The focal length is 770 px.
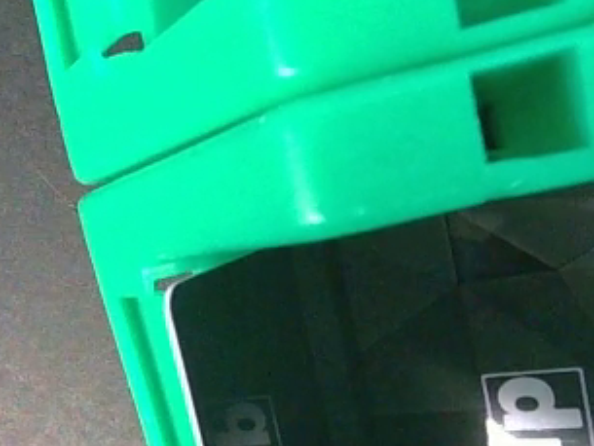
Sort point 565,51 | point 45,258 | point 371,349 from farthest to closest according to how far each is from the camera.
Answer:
point 45,258 > point 371,349 > point 565,51

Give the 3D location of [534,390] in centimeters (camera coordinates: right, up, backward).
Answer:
(3.7, -2.6, -12.1)

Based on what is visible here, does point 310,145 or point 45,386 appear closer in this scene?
point 310,145

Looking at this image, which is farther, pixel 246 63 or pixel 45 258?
pixel 45 258

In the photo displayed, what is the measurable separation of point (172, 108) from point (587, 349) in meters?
0.07

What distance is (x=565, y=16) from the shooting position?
6.0 cm

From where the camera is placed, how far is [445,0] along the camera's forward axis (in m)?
0.06

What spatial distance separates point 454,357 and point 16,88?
0.09 m

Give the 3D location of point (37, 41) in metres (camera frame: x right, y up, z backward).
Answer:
(-0.049, 0.034, -0.143)

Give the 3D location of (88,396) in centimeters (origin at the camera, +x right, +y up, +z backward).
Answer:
(-4.2, -3.5, -14.8)

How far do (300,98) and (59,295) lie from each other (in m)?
0.10

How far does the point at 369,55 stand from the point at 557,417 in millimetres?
81

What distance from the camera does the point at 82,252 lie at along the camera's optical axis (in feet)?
0.48

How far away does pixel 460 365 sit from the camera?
12.4cm

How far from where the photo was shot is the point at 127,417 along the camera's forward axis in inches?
5.79

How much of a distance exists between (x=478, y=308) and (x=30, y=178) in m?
0.09

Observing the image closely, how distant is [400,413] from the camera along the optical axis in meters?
0.13

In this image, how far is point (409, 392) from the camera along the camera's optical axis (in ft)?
0.41

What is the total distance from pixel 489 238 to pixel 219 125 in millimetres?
61

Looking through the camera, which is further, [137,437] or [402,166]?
[137,437]

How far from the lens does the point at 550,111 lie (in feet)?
0.20

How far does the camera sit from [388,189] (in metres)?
0.06

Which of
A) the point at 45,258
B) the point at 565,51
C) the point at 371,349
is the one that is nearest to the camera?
the point at 565,51
